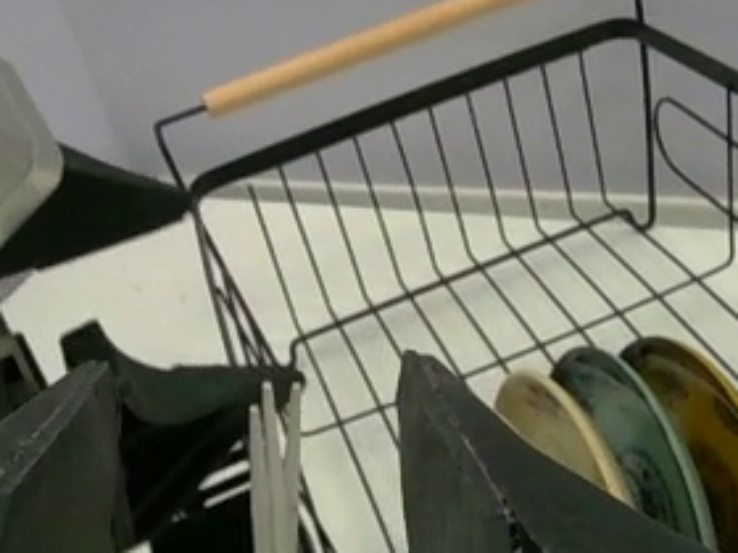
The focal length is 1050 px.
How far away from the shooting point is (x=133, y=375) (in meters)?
0.269

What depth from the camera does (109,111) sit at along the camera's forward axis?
993 millimetres

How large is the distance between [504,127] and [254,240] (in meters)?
0.226

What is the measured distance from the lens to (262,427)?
0.321 meters

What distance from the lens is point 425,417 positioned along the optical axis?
12.3cm

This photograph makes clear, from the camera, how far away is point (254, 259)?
0.832 meters

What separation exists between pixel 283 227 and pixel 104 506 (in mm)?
730

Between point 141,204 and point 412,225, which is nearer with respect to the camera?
point 141,204

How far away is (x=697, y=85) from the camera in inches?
26.88

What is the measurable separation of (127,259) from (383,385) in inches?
12.28

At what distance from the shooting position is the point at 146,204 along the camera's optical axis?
376 millimetres

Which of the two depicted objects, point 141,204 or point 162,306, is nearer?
point 141,204

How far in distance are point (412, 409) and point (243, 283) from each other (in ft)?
2.239

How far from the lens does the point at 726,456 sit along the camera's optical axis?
16.87 inches

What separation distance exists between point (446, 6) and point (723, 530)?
1.172 feet

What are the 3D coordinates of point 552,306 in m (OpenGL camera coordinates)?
(0.117, -0.019, -0.684)

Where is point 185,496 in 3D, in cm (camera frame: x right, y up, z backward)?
(-5.6, -6.7, -31.7)

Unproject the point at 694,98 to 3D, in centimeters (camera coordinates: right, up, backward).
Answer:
(21.0, 11.6, -68.9)

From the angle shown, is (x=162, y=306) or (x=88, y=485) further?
(x=162, y=306)

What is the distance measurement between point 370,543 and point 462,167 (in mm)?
340

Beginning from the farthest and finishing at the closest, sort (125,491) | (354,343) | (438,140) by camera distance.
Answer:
(438,140) > (354,343) > (125,491)

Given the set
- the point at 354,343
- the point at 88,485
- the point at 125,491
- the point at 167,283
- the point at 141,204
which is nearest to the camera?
the point at 88,485

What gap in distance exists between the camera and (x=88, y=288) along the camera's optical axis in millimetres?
861
